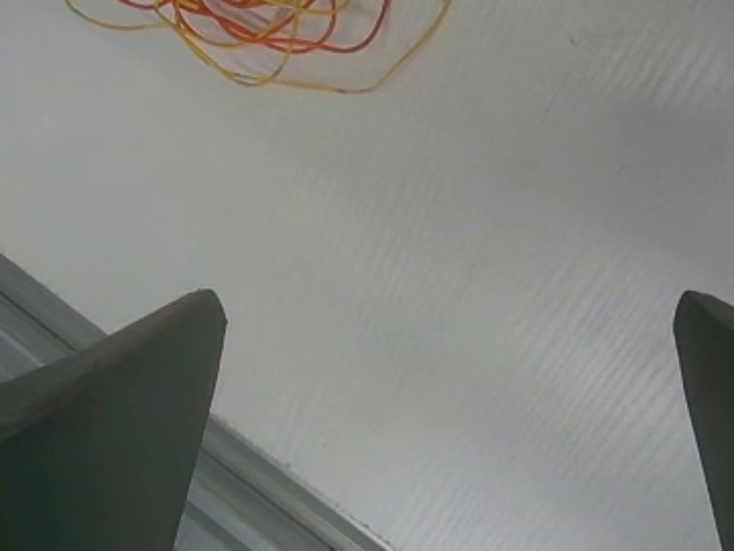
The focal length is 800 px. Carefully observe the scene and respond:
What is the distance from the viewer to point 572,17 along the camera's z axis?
268mm

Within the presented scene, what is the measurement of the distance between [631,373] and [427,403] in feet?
0.28

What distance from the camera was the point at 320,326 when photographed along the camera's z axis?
0.34m

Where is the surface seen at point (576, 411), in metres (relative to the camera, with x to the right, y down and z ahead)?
(0.082, 0.052, 0.303)

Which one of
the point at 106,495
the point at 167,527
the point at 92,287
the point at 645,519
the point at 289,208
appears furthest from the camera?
the point at 92,287

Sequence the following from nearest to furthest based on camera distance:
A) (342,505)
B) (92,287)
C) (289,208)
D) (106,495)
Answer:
(106,495)
(289,208)
(342,505)
(92,287)

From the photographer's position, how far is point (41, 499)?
92mm

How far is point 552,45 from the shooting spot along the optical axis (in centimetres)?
27.3

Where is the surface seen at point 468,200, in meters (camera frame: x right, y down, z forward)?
(0.040, -0.030, 0.301)

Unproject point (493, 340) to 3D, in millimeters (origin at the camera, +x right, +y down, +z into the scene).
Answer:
(50, 25, 310)

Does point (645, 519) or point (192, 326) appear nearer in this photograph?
point (192, 326)

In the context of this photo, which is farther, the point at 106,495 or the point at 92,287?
the point at 92,287

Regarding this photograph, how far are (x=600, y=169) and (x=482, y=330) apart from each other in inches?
3.11

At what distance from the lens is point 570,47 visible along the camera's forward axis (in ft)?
0.89

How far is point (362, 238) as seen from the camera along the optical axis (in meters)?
0.32

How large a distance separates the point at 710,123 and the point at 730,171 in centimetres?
1.8

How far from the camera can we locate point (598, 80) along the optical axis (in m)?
0.27

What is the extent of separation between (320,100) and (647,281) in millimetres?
146

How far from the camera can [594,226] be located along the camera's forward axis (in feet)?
0.93

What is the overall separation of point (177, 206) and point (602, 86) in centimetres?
19.4

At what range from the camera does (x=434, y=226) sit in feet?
1.01

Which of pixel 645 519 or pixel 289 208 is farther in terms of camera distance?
pixel 289 208

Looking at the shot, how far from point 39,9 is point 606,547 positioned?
34.1 cm
